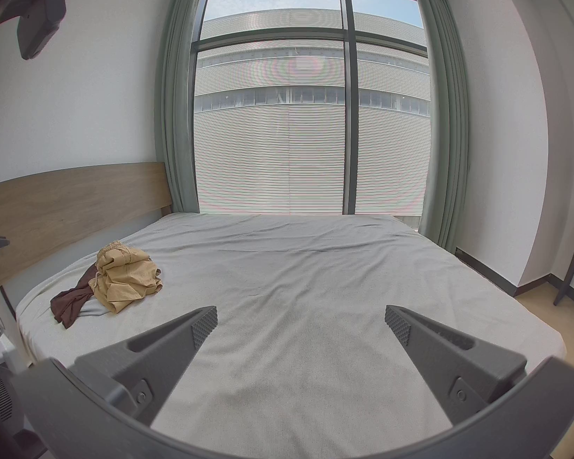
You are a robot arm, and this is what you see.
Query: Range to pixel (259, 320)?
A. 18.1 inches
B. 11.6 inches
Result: A.
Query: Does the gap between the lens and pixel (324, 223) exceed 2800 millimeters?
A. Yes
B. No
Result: B.
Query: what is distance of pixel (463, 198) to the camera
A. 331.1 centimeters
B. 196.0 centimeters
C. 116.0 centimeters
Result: C.
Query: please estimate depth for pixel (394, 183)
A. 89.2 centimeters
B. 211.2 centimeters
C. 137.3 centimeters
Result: C.
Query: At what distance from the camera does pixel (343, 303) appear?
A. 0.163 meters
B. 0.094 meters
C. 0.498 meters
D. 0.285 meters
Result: C.
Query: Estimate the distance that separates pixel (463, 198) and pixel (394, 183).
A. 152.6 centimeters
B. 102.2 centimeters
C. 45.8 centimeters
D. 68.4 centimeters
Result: D.
